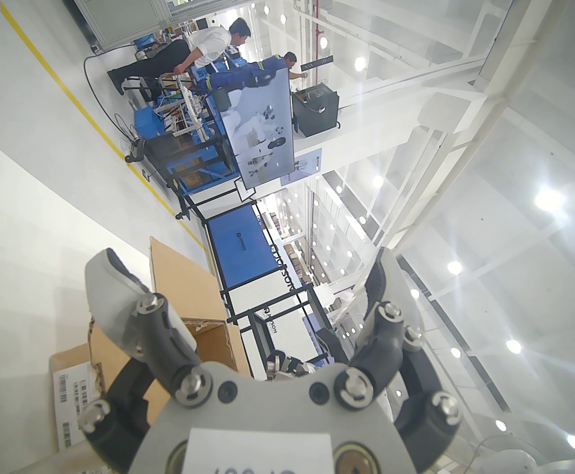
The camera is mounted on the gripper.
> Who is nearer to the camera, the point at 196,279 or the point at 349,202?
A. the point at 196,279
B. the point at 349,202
A. the point at 196,279
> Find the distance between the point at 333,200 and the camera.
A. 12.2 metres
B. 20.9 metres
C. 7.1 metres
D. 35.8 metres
C. 7.1 metres
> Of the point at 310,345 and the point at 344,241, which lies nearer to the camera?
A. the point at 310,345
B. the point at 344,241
A. the point at 310,345
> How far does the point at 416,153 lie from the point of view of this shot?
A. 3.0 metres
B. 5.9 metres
B. 5.9 metres
